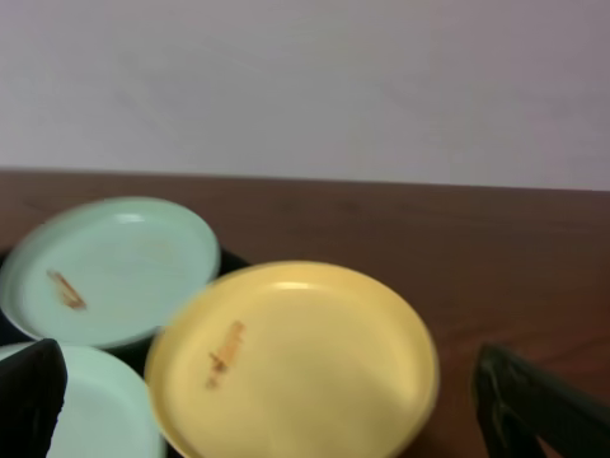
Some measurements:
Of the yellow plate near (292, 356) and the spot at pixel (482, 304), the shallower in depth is the yellow plate near (292, 356).
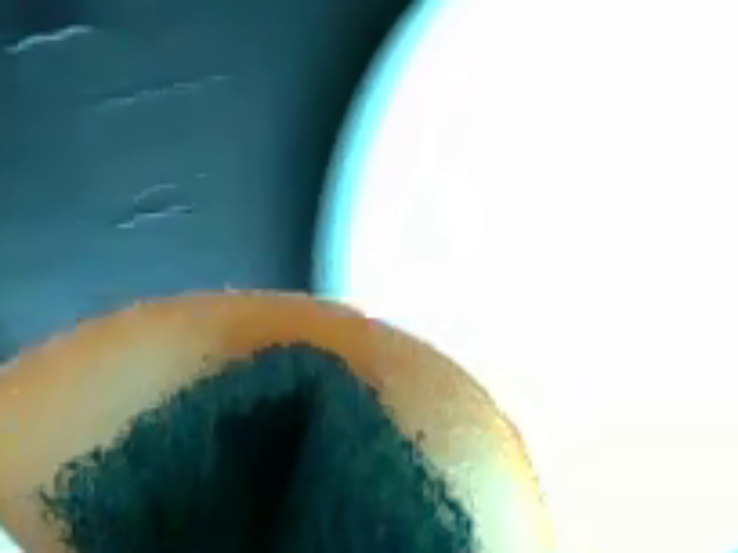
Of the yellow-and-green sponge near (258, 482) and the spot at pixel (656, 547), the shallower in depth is the yellow-and-green sponge near (258, 482).
